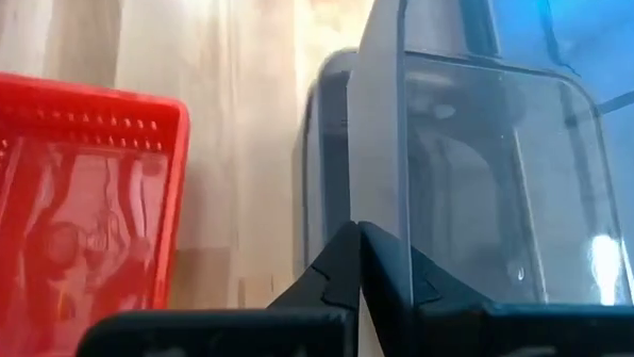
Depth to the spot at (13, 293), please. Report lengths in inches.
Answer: 8.3 in
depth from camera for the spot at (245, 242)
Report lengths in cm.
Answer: 25.5 cm
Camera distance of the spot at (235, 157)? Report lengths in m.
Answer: 0.268 m
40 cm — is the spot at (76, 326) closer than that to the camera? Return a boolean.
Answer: true
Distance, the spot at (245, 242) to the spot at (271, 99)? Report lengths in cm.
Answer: 11.7 cm
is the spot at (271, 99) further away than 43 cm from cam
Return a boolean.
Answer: false
